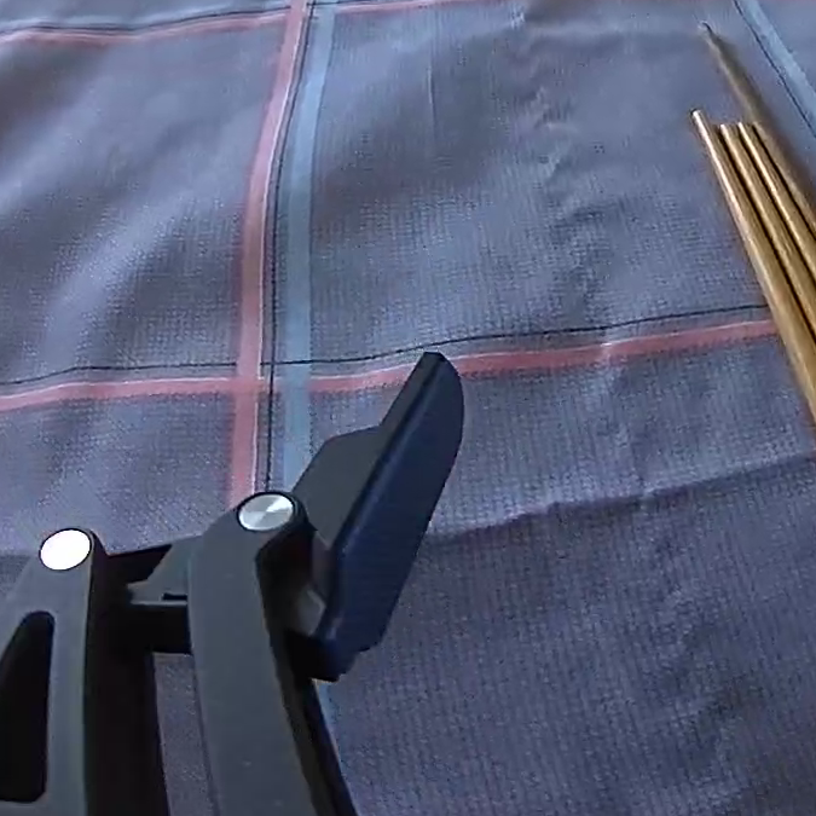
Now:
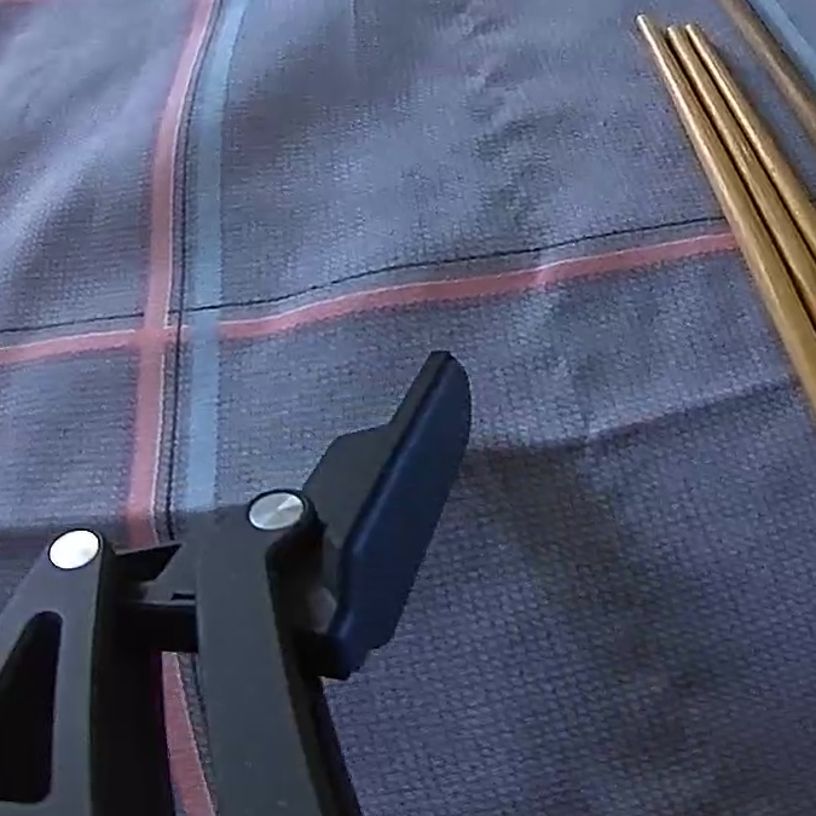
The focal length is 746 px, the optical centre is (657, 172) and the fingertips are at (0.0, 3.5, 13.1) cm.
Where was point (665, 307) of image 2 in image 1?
[713, 383]
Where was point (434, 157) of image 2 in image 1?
[509, 238]
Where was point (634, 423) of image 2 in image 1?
[683, 485]
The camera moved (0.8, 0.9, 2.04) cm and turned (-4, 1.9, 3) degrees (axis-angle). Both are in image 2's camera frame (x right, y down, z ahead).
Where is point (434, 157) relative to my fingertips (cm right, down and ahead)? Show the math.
Same point in image 1: (509, 238)
Lens distortion: too large to triangulate
Depth by eye ≈ 16.6 cm
Right of the camera = (x - centre x) * depth / focal length = (434 - 657) * 16.6 / 746 = -5.0 cm
Down from the camera = (y - centre y) * depth / focal length = (157 - 172) * 16.6 / 746 = -0.3 cm
From the fingertips = (right, down, depth) - fingertips = (-5.0, -0.3, 16.6) - (0.0, 3.5, 13.1) = (-5.0, -3.8, 3.5) cm
Is that point where the fingertips would close? no
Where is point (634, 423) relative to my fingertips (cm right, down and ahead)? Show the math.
Same point in image 1: (683, 485)
Lens distortion: too large to triangulate
Depth by eye ≈ 13.1 cm
Right of the camera ≈ -0.4 cm
Down from the camera ≈ 4.6 cm
From the fingertips = (right, down, depth) - fingertips = (-0.4, 4.6, 13.1) - (0.0, 3.5, 13.1) = (-0.4, 1.1, 0.0) cm
Is that point where the fingertips would close? maybe
